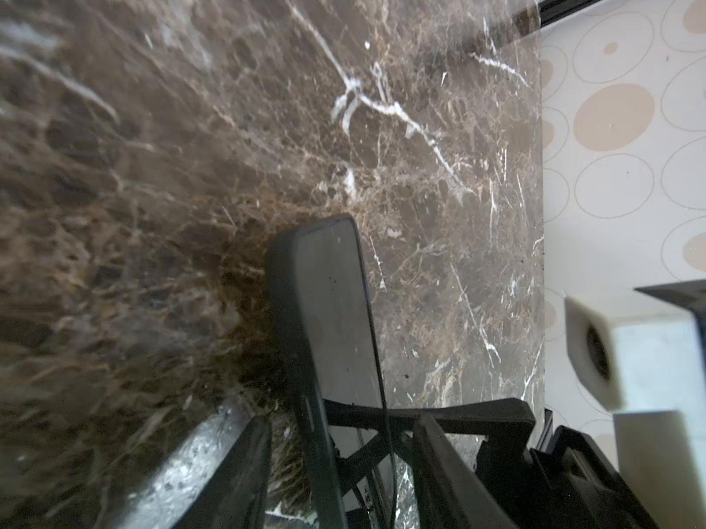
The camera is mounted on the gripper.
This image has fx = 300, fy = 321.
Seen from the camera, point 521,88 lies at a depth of forty-three centimetres.
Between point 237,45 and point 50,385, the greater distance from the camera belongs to point 237,45.
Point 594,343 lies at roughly ten centimetres from the camera.
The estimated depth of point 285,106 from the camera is thirteen centimetres.
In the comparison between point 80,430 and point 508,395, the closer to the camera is point 80,430.
